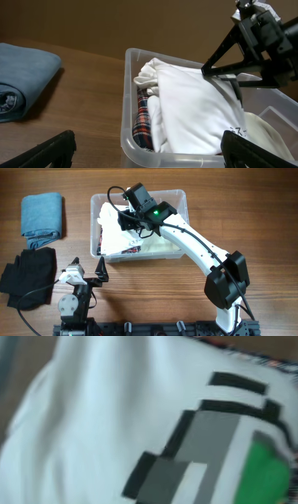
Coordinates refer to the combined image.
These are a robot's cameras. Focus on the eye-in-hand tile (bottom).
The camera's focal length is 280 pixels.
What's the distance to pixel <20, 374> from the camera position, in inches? 7.4 inches
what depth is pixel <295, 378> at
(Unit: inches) 6.3 inches
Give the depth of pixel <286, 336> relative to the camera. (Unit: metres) 0.237 metres
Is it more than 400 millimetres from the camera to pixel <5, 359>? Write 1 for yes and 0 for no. 0
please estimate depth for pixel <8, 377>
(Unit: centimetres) 18.1 centimetres
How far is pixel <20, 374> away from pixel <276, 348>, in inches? 8.0 inches
